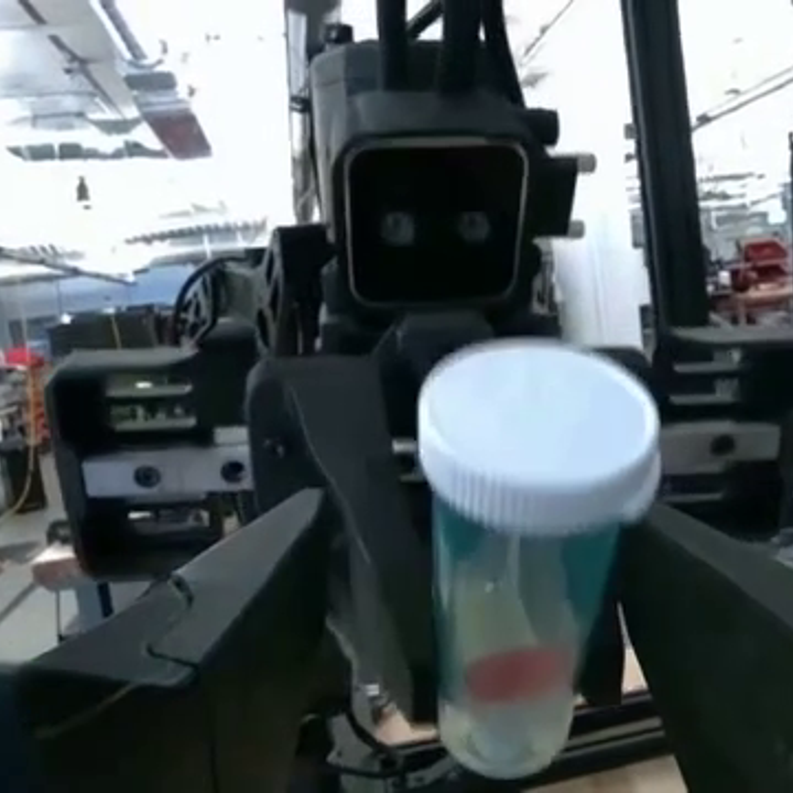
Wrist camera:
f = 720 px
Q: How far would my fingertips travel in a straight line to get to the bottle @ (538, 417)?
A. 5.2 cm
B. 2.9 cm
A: B.
